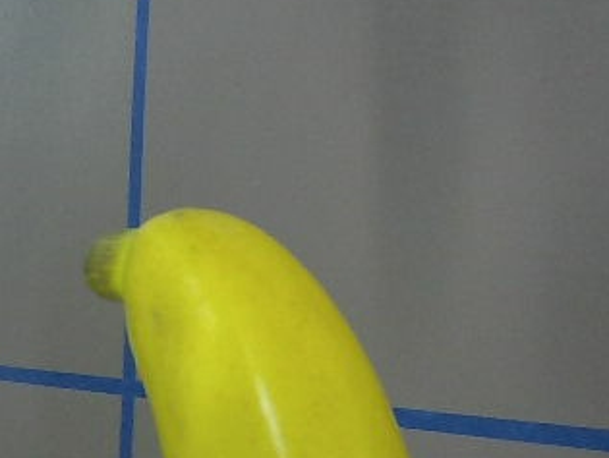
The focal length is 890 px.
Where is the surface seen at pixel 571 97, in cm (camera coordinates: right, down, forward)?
(13.0, -6.5, 44.3)

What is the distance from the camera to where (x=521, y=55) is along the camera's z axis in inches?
17.98

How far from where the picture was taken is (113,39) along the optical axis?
60.2cm

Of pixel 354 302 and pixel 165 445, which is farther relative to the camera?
pixel 354 302

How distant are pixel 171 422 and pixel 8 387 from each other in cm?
50.5

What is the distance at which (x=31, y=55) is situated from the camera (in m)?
0.641

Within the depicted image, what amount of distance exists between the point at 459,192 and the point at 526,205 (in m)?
0.036

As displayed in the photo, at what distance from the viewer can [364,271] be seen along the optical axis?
491mm

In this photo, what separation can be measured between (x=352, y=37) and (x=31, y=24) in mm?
271

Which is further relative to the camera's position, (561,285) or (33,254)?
(33,254)

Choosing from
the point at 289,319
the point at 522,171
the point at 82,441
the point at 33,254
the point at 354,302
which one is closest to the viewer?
the point at 289,319

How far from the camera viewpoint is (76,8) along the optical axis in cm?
62.2

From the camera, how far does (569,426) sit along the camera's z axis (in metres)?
0.431

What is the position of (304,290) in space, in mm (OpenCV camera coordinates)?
(0, 11, 167)

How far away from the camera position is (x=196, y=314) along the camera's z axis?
0.530ft

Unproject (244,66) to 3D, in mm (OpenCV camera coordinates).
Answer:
(-37, -100, 543)

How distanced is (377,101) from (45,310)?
0.279m

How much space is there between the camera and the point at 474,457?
45.2 cm

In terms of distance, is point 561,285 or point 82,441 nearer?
point 561,285

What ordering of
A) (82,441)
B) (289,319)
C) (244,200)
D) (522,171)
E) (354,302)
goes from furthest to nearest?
(82,441) > (244,200) > (354,302) > (522,171) > (289,319)

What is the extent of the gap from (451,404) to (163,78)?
10.83 inches

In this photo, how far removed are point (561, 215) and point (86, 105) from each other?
33.3cm

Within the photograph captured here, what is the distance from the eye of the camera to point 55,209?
615 mm
